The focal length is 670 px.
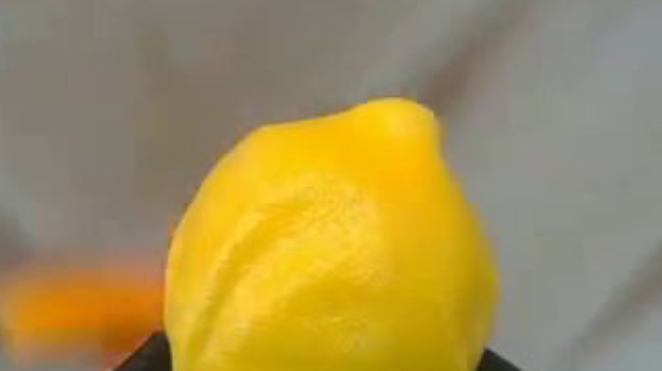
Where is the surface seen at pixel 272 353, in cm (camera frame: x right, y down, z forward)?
(-0.7, 2.0, 7.8)

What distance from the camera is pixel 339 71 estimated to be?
169 millimetres

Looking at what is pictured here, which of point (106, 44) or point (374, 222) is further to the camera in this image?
point (106, 44)

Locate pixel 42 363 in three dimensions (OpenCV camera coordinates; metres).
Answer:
(-0.074, 0.045, 0.161)

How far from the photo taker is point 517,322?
0.213 meters

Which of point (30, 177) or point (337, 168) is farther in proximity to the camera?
point (30, 177)

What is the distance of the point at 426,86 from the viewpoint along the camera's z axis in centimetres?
17.9

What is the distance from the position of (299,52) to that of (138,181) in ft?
0.161

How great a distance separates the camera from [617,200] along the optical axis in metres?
0.212

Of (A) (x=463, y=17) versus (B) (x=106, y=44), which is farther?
(A) (x=463, y=17)

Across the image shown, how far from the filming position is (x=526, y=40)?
186mm

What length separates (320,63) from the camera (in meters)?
0.166

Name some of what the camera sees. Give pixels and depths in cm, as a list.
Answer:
- yellow lemon (328, 320): 7.8 cm

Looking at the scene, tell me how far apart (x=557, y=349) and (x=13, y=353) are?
165 millimetres

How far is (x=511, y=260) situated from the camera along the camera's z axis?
0.205m

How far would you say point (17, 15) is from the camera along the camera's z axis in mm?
139
